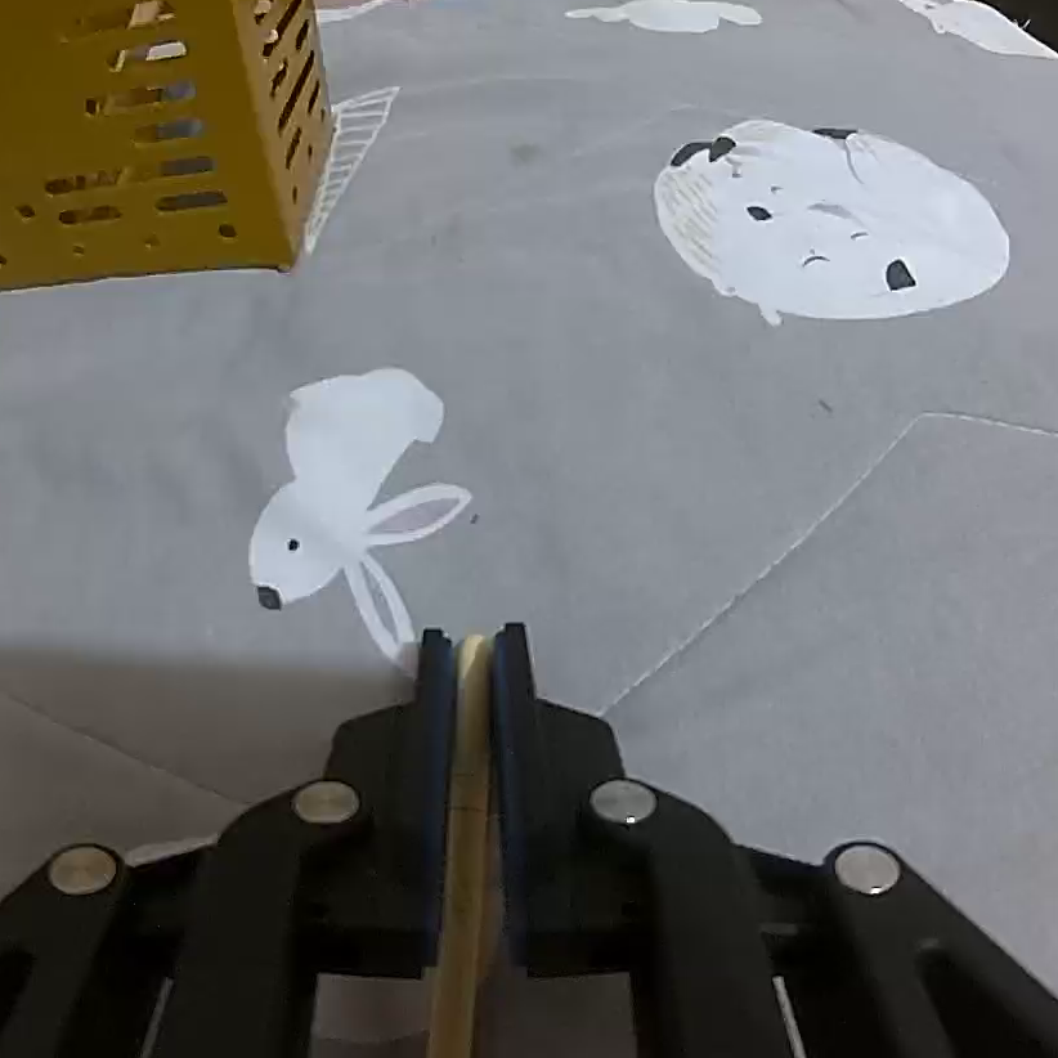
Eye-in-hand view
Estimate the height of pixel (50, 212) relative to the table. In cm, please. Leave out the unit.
2.2
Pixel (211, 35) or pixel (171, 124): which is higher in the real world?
pixel (211, 35)
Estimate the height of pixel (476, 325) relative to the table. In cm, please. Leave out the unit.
0.0
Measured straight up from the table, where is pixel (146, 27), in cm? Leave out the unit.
6.7
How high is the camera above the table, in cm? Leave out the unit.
12.2
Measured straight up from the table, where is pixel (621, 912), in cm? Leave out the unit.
4.5
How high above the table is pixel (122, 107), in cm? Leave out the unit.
4.8
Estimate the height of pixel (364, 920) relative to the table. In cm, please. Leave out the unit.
4.7
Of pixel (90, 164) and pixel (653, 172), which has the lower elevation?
pixel (653, 172)
